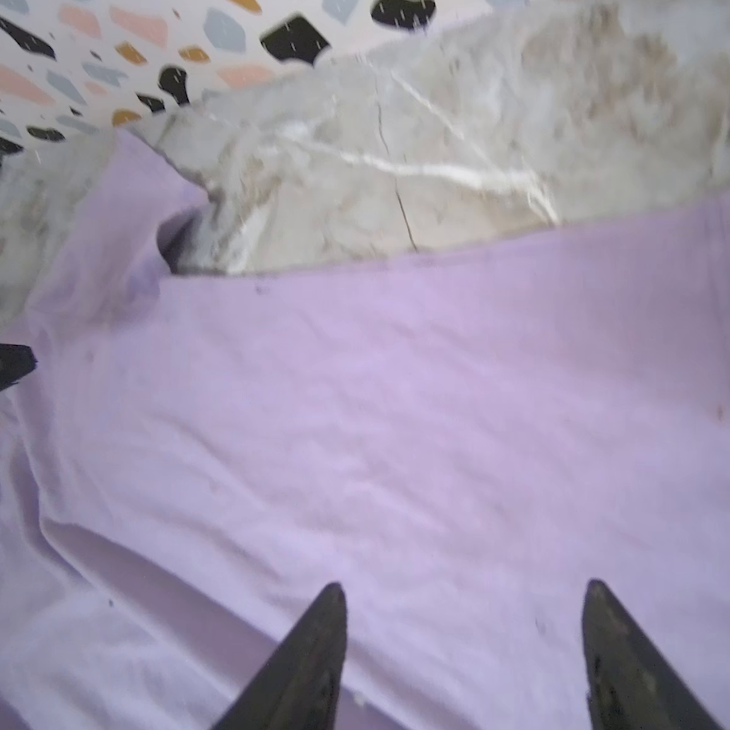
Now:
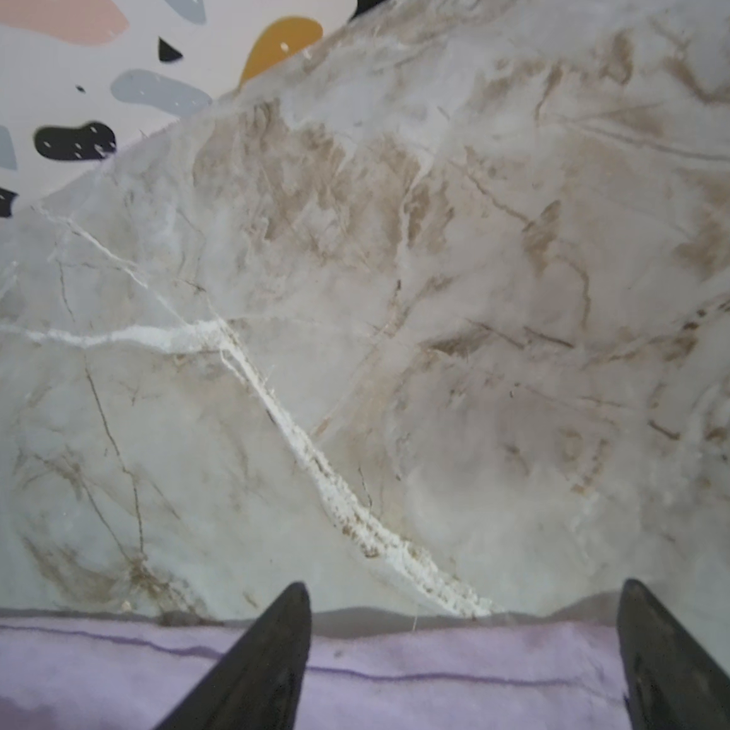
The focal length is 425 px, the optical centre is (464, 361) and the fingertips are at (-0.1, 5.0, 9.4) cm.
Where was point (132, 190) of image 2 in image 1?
[458, 59]
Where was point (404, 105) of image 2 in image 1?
out of view
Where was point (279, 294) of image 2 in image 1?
[592, 162]
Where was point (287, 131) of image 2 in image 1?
[622, 34]
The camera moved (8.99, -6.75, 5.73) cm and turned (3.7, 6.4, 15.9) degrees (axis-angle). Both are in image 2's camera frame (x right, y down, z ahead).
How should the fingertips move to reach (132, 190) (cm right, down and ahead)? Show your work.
In image 1: (458, 59)
Lens distortion: small
Corrected for the turn = (458, 59) rotated by (-3.7, -6.4, -15.9) degrees = (335, 112)
Shift in x = 335 − 132 = 203 px
Pixels from centre = 335 − 464 = -129 px
Depth = (focal length × move right − pixels from centre × move ahead) / shift = (425 × 8.99 − (-129) × 5.73) / 203 = (3820.75 − (-739.17)) / 203 = 4559.92 / 203 = 22.5 cm
Right of the camera ≈ -17.6 cm
Down from the camera ≈ -8.5 cm
Offset = (right, down, depth) − fingertips = (-17.6, -8.5, 22.5) − (-0.1, 5.0, 9.4) = (-17.5, -13.5, 13.1) cm
Is that point where the fingertips would close? no
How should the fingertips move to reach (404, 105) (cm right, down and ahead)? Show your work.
In image 1: out of view, so can't triangulate
Depth by eye ≈ 16.6 cm
Right of the camera ≈ -2.4 cm
Down from the camera ≈ -9.4 cm
Offset = (right, down, depth) − fingertips = (-2.4, -9.4, 16.6) − (-0.1, 5.0, 9.4) = (-2.3, -14.4, 7.2) cm
Is that point where the fingertips would close? no
